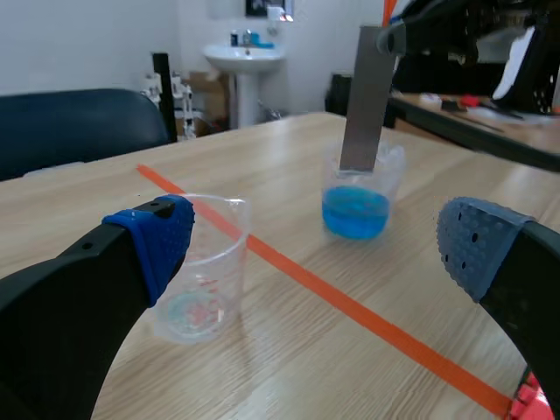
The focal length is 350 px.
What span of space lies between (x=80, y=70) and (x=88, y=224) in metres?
2.022

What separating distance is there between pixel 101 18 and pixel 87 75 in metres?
0.326

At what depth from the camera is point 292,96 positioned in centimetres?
280.7

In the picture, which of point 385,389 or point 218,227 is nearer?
point 385,389

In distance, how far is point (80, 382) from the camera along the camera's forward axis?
72 millimetres

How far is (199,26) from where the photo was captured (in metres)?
2.382

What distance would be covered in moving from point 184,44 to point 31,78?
0.981 metres

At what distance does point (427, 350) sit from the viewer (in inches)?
10.33

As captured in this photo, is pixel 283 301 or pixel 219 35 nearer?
pixel 283 301

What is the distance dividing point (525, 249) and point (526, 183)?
602 mm

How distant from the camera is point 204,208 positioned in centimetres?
27.3

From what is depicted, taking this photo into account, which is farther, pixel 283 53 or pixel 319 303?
pixel 283 53

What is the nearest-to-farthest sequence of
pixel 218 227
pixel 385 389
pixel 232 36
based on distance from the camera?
pixel 385 389 → pixel 218 227 → pixel 232 36

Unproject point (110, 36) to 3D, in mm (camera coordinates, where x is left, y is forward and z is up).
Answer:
(1014, 2002, 1059)

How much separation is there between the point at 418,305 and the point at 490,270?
23.4 centimetres

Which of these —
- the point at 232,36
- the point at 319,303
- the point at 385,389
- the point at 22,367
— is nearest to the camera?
the point at 22,367

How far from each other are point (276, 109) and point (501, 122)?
6.852 feet

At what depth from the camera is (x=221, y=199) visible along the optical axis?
26.9 centimetres

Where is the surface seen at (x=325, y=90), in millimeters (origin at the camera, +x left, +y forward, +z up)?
(-359, 2879, 1054)

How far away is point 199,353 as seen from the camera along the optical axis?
0.820 feet

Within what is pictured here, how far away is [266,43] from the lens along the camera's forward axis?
263.1cm

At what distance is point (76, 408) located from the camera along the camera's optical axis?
0.071 metres

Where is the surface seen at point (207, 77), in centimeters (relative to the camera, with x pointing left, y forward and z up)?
(55.5, 252.6, 102.3)
